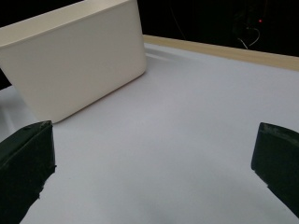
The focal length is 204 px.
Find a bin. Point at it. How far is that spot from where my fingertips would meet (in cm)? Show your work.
Where the fingertips would meet: at (148, 123), depth ≈ 11.2 cm
Bin: at (70, 56), depth ≈ 30.8 cm
Ahead = object depth - fingertip depth = 30.8 - 11.2 = 19.6 cm
Right of the fingertips ≈ -10.3 cm
Down from the fingertips ≈ -9.1 cm
Total distance = sqrt(ahead^2 + right^2 + down^2) = sqrt(19.6^2 + (-10.3)^2 + (-9.1)^2) = 23.9 cm
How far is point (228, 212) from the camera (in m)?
0.183
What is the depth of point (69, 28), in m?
0.290
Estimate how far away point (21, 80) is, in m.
0.289
